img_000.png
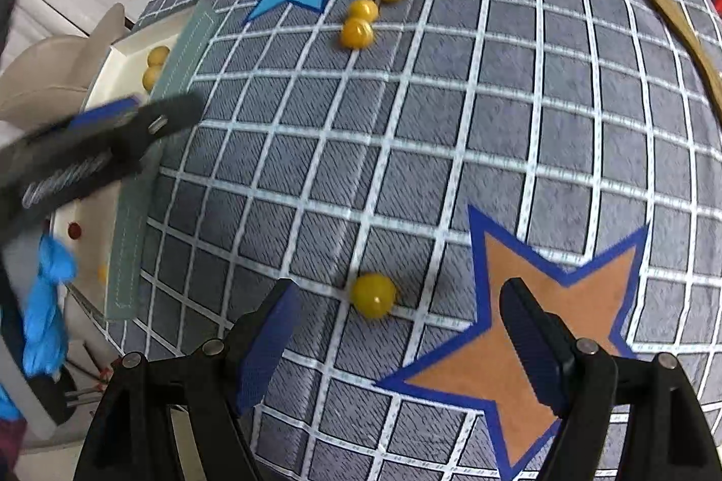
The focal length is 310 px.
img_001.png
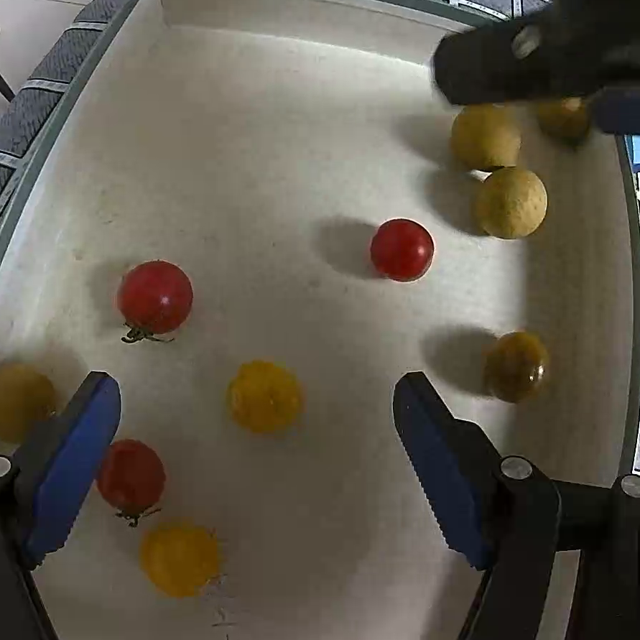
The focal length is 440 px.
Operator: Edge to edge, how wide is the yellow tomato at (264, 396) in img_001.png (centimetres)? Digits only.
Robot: 2.2
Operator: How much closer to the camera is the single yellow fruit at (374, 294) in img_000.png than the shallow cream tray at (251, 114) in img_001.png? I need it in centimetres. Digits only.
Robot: 3.2
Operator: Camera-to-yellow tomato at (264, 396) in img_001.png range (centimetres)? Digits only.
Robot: 11.9
